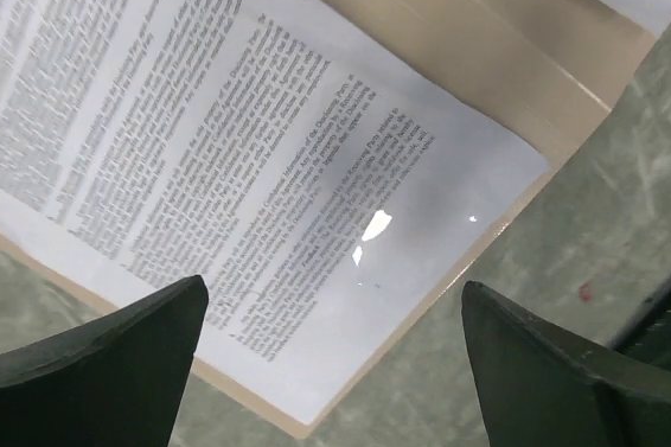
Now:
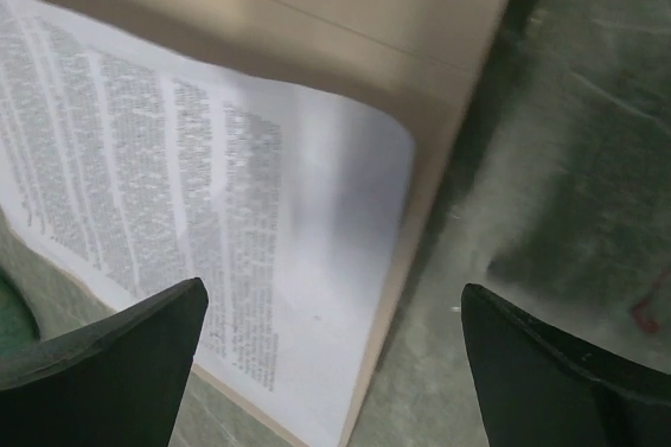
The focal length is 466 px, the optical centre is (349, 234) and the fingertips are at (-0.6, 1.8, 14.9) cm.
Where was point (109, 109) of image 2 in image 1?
[233, 71]
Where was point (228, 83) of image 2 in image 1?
[409, 94]
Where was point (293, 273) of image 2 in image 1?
[375, 247]
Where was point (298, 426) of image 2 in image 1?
[282, 395]
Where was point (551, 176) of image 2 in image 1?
[565, 209]
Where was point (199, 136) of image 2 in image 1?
[341, 124]
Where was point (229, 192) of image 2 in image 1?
[348, 174]
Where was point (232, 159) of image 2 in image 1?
[369, 150]
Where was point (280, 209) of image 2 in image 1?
[392, 195]
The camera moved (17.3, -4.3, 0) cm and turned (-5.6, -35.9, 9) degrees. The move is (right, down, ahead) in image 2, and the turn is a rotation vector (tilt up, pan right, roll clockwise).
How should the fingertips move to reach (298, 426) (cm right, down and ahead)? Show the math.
Same point in image 1: (282, 395)
Lens distortion: small
Without the rotation = (282, 395) rotated by (5.6, 35.9, -9) degrees = (617, 346)
Shift in x = 617 − 298 = 319 px
Pixels from centre = 617 − 349 = 268 px
Depth = (focal length × move right − pixels from centre × move ahead) ÷ shift = (466 × 17.3 − 268 × 0) ÷ 319 = (8061.8 − 0) ÷ 319 = 8061.8 ÷ 319 = 25.3 cm
Right of the camera = (x − centre x) × depth ÷ focal length = (298 − 349) × 25.3 ÷ 466 = -2.8 cm
Down from the camera = (y − centre y) × depth ÷ focal length = (426 − 234) × 25.3 ÷ 466 = 10.4 cm
Offset = (right, down, depth) − fingertips = (-2.8, 10.4, 25.3) − (-0.6, 1.8, 14.9) = (-2.2, 8.6, 10.4) cm
Between the fingers? no
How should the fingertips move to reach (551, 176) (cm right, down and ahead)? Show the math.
Same point in image 1: (565, 209)
Lens distortion: small
Without the rotation = (565, 209) rotated by (5.6, 35.9, -9) degrees = (1172, 18)
Shift in x = 1172 − 551 = 621 px
Pixels from centre = 1172 − 349 = 823 px
Depth = (focal length × move right − pixels from centre × move ahead) ÷ shift = (466 × 17.3 − 823 × 0) ÷ 621 = (8061.8 − 0) ÷ 621 = 8061.8 ÷ 621 = 13.0 cm
Right of the camera = (x − centre x) × depth ÷ focal length = (551 − 349) × 13.0 ÷ 466 = 5.6 cm
Down from the camera = (y − centre y) × depth ÷ focal length = (176 − 234) × 13.0 ÷ 466 = -1.6 cm
Offset = (right, down, depth) − fingertips = (5.6, -1.6, 13.0) − (-0.6, 1.8, 14.9) = (6.2, -3.4, -1.9) cm
Between the fingers? no
